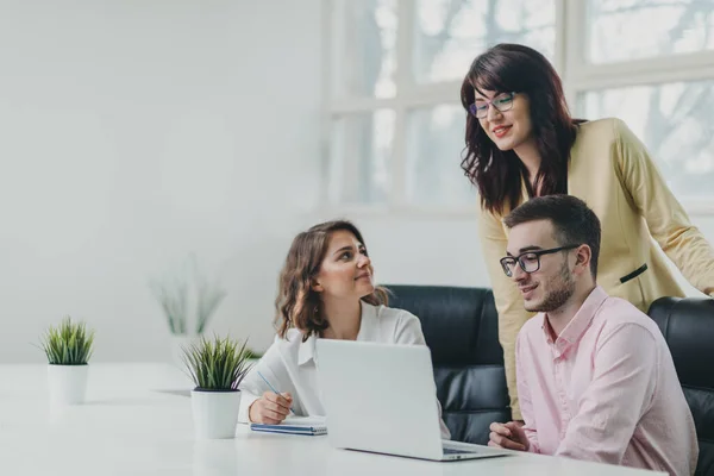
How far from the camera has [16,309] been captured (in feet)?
16.4

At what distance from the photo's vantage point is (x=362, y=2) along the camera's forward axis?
597 centimetres

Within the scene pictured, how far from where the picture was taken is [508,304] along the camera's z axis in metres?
3.23

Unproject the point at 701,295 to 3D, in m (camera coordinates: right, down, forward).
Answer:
(1.34, 0.22, 4.36)

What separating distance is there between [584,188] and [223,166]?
2895mm

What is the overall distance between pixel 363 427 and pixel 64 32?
3458mm

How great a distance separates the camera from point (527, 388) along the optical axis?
2.69 metres

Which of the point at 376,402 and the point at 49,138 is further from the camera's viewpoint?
the point at 49,138

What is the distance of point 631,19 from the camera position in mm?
4707

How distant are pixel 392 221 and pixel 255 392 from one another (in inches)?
106

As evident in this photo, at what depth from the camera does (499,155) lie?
128 inches

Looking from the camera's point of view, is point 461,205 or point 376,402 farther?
point 461,205

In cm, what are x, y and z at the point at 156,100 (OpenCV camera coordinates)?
(-97, -66, 542)

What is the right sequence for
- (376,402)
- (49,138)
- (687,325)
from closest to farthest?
1. (376,402)
2. (687,325)
3. (49,138)

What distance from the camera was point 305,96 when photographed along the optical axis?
19.7 feet

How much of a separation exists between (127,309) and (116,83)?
1.07 m

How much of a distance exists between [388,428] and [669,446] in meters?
0.66

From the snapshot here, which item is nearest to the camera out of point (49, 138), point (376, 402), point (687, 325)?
point (376, 402)

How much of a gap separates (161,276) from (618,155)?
9.53 ft

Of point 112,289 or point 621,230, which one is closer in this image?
point 621,230

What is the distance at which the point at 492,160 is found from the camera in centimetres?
328

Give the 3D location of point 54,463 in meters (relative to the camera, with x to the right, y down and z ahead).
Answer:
(-0.56, 0.42, 2.09)

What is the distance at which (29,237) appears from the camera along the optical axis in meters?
5.04
